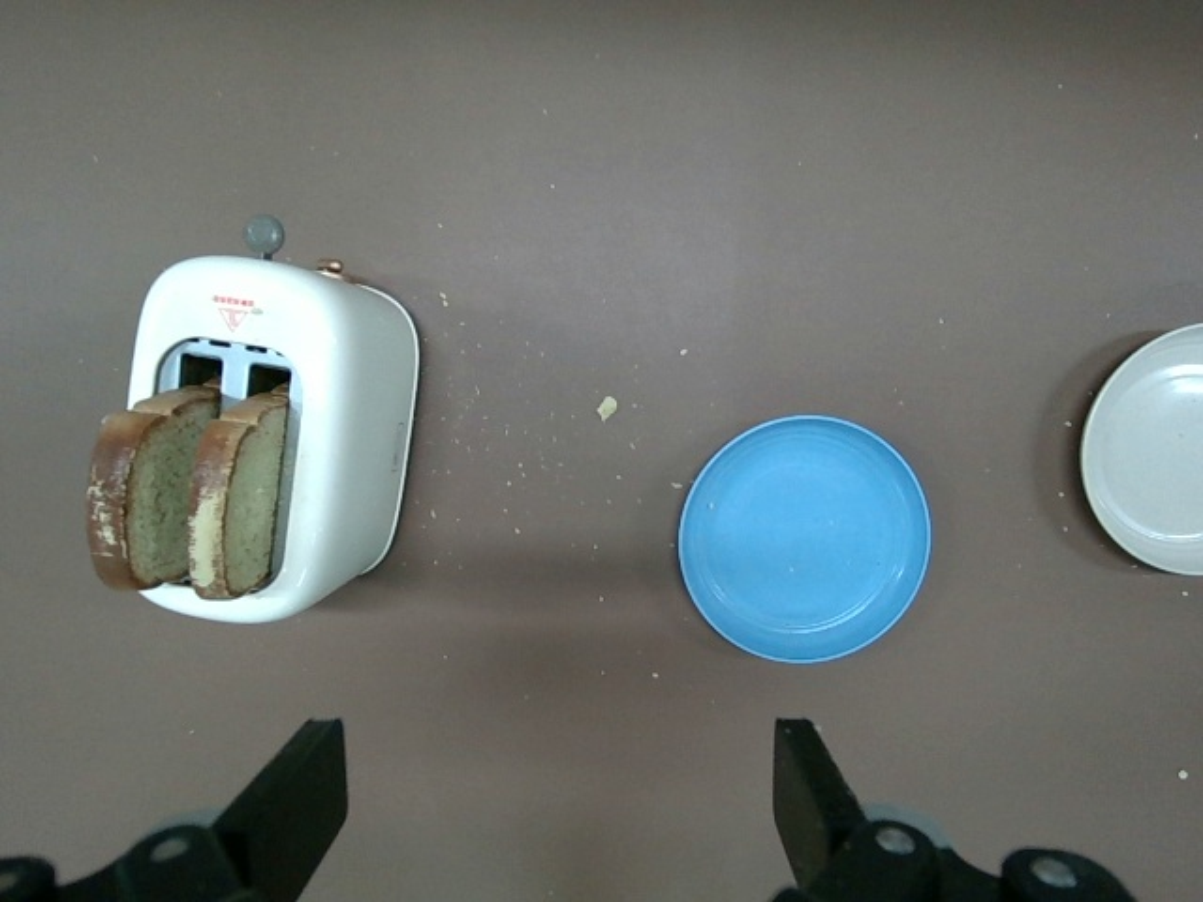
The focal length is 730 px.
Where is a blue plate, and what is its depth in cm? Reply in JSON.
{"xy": [803, 549], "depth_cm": 59.0}
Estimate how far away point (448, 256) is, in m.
0.574
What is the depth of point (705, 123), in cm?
56.1
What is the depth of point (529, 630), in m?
0.607
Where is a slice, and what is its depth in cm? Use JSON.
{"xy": [140, 480], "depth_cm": 37.1}
